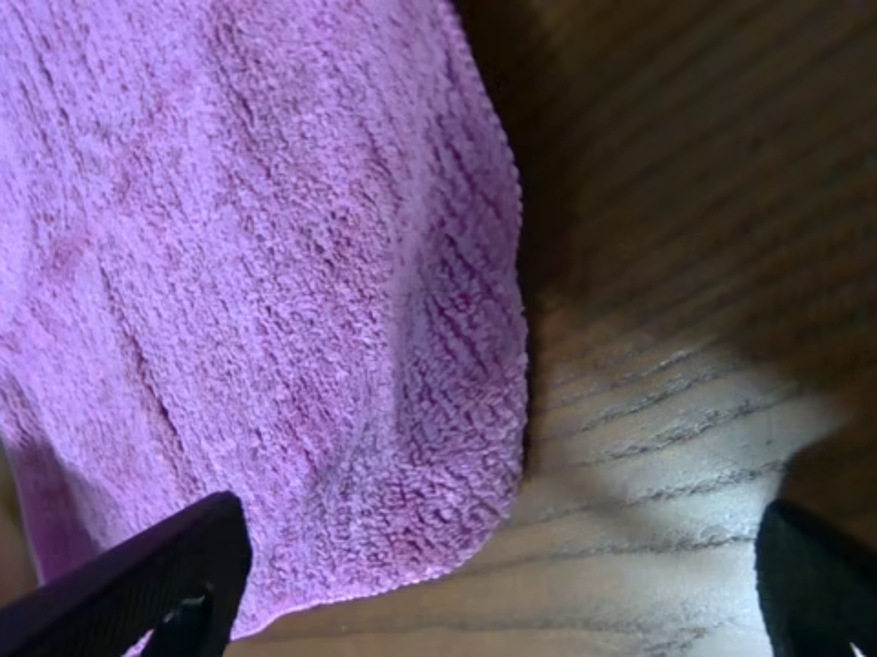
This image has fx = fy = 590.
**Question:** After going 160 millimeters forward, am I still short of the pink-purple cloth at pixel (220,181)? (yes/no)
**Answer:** No.

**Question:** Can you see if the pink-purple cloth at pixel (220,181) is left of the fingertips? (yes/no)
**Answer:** Yes.

